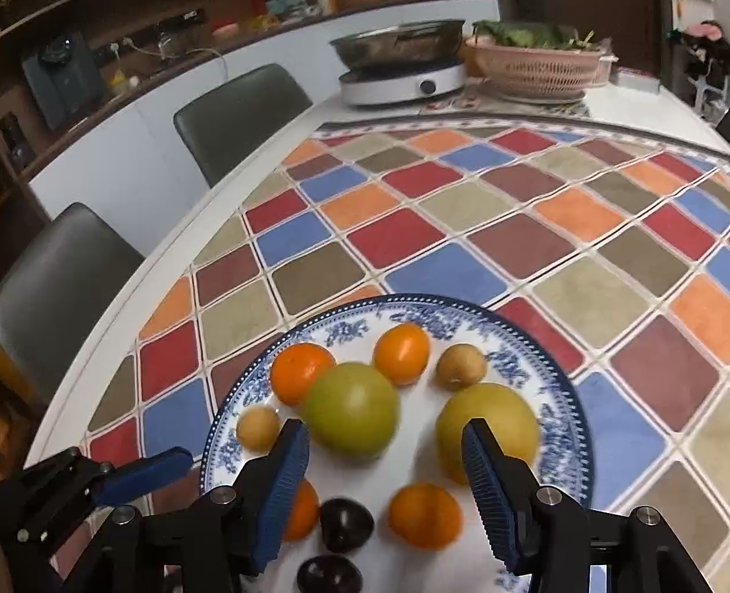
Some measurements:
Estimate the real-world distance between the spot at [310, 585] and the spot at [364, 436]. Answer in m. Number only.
0.074
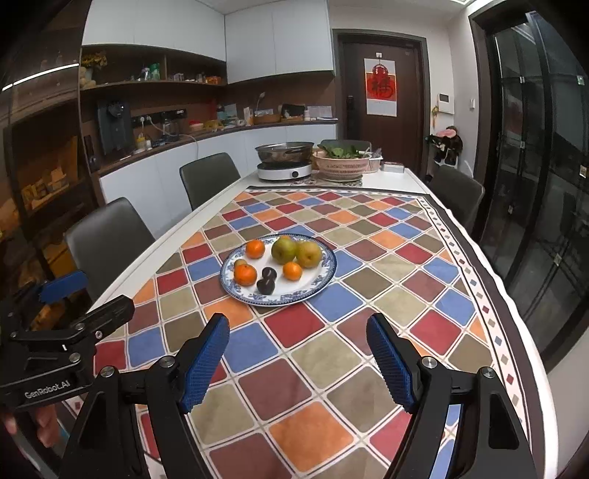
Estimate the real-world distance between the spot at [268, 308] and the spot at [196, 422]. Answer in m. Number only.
0.205
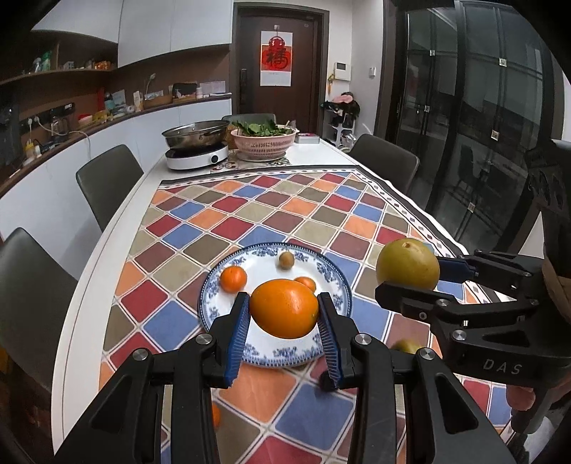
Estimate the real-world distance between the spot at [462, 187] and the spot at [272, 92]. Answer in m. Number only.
1.971
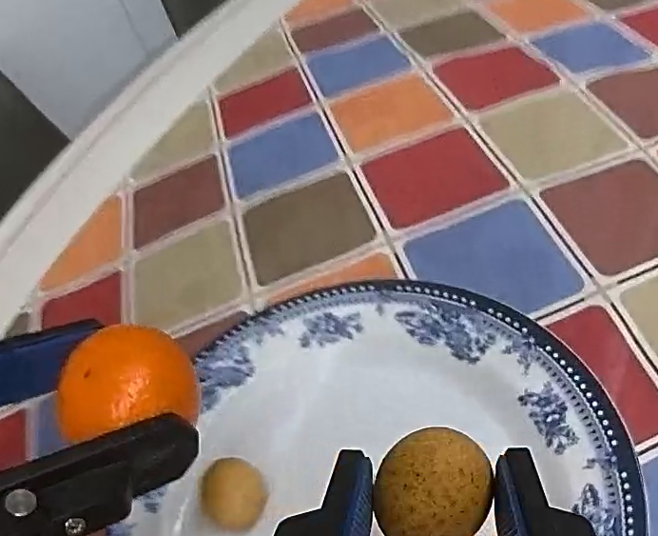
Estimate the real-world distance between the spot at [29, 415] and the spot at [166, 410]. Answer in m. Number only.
0.219
